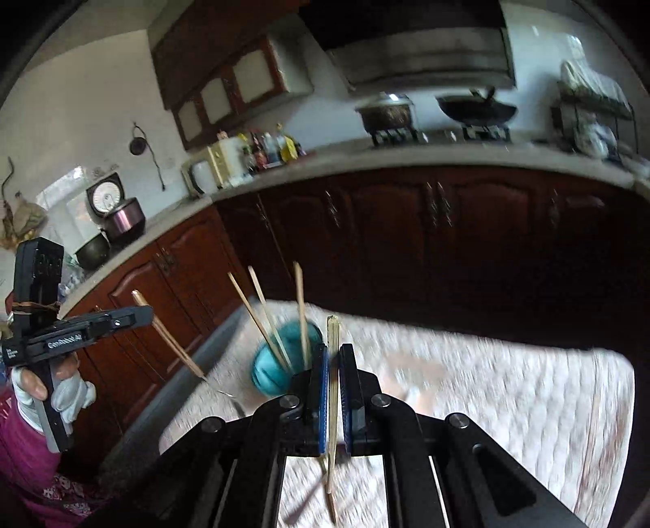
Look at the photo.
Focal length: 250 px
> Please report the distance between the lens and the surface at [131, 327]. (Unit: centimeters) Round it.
approx. 18 centimeters
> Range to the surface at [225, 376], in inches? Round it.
approx. 20 inches
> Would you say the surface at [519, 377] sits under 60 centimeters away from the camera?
yep
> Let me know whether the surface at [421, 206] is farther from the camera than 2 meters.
nope
